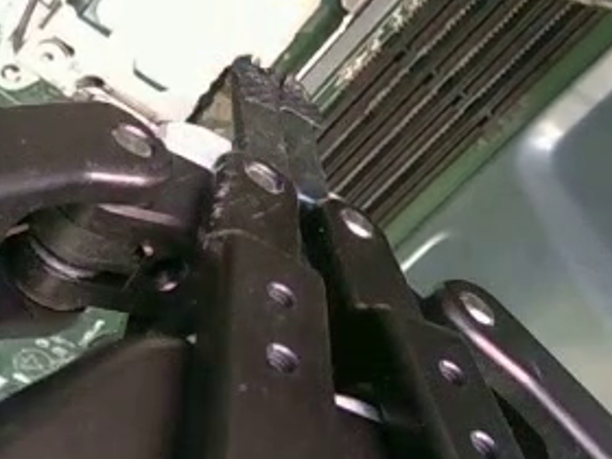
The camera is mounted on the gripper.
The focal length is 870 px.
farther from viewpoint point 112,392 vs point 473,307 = point 473,307
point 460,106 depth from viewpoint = 233 mm
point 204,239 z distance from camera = 105 mm
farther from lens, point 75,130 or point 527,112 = point 527,112
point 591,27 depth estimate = 225 mm
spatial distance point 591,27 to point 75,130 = 160 mm
